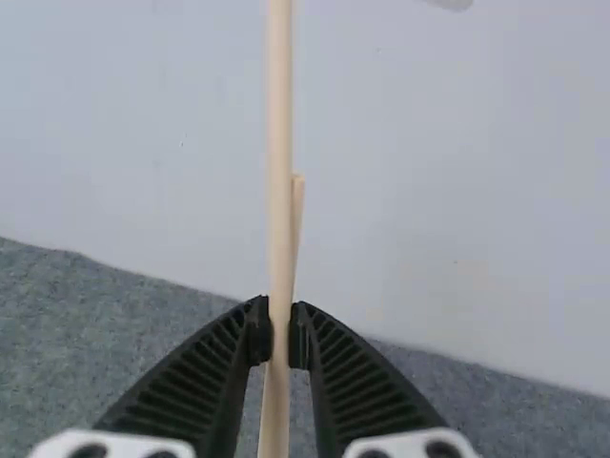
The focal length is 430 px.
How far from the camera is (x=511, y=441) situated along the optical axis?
407mm

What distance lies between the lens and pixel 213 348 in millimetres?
102

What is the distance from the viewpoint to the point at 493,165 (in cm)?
33.1

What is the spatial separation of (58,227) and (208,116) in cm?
25.0

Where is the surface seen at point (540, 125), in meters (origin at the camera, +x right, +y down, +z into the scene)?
(0.159, -0.073, 0.303)

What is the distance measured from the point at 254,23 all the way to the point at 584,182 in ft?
0.884

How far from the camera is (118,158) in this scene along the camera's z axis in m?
0.400

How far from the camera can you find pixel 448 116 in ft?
1.018

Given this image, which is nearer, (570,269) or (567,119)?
(567,119)

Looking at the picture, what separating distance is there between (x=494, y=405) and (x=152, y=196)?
39.9 centimetres

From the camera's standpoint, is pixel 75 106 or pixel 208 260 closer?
pixel 75 106

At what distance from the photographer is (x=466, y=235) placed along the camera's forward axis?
379 millimetres

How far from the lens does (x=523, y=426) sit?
421 millimetres

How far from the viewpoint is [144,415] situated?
0.081 meters

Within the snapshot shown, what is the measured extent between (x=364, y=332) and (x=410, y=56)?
1.006 feet

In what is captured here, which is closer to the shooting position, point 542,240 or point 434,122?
point 434,122

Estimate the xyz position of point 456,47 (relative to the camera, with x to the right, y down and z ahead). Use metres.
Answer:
(0.091, -0.117, 0.277)
